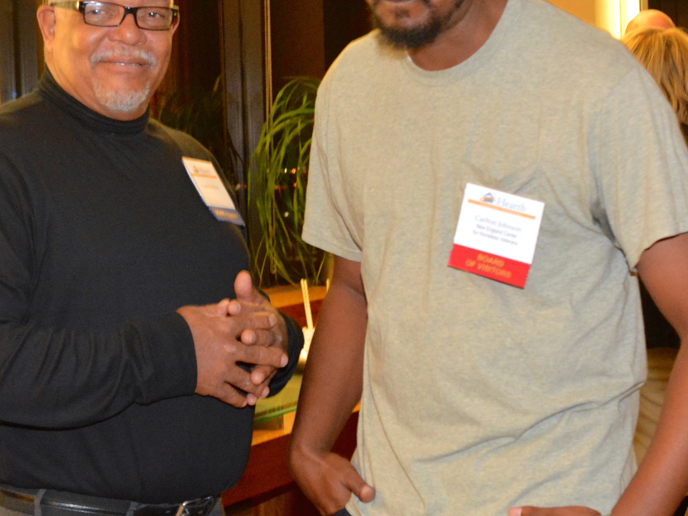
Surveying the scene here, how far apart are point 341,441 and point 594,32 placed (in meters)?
2.14

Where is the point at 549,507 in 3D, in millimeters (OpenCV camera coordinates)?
(232, 282, 1385)

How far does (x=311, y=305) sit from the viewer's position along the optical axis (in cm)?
482

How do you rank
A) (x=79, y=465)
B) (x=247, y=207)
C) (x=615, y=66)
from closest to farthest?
(x=615, y=66) < (x=79, y=465) < (x=247, y=207)

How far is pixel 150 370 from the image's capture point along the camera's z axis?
1.64m

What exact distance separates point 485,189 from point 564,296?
0.15 meters

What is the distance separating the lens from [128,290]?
1745 millimetres

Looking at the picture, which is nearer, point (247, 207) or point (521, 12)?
point (521, 12)

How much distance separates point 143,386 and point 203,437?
0.21 meters

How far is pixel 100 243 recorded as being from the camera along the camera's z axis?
68.1 inches

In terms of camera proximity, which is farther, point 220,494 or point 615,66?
point 220,494

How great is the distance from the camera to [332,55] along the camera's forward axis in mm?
5853

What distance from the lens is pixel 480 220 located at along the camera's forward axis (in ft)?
4.60

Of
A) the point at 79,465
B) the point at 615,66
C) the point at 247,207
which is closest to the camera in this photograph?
the point at 615,66

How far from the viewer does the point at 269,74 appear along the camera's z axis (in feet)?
17.7

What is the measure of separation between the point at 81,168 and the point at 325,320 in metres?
0.43

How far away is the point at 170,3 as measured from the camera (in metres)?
1.91

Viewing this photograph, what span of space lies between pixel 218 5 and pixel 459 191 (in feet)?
13.3

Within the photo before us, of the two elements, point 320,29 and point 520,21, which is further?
point 320,29

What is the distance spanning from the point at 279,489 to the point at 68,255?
6.17 feet

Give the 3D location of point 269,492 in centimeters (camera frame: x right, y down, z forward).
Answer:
(-22, 68, 347)

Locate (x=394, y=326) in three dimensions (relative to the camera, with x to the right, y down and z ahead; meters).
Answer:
(0.06, 0.08, 1.48)

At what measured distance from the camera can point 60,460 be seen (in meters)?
1.70
